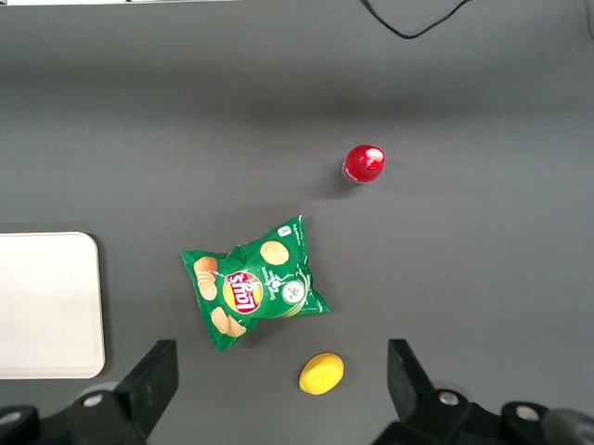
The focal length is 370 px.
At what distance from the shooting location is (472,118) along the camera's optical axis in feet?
1.963

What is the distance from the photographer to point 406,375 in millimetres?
116

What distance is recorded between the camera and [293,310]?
54.3cm

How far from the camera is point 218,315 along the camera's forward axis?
55.2 centimetres

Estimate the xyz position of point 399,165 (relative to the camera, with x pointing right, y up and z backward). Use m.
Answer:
(0.158, 0.089, -0.601)

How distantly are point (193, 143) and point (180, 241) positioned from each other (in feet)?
0.532

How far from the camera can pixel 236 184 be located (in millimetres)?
601

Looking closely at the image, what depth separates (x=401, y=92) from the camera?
1.945 feet

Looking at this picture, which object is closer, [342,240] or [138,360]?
[342,240]

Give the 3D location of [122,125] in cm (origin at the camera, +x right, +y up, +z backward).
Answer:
(-28.9, 15.1, -59.3)

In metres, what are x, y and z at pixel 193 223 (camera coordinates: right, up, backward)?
(-0.179, -0.007, -0.604)

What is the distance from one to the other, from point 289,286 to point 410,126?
0.321 metres

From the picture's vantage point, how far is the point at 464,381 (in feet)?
2.115

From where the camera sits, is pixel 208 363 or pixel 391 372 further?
pixel 208 363

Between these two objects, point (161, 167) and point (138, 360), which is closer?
point (161, 167)

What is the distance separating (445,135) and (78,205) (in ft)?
1.988

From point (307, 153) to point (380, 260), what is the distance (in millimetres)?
214

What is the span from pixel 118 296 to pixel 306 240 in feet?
1.071

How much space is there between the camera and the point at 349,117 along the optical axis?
59.6 cm

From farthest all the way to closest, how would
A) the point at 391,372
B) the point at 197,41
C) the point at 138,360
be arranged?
the point at 138,360 > the point at 197,41 > the point at 391,372

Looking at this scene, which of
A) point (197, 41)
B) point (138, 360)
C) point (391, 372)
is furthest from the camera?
point (138, 360)

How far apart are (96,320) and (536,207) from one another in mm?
750

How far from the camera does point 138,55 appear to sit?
23.01 inches
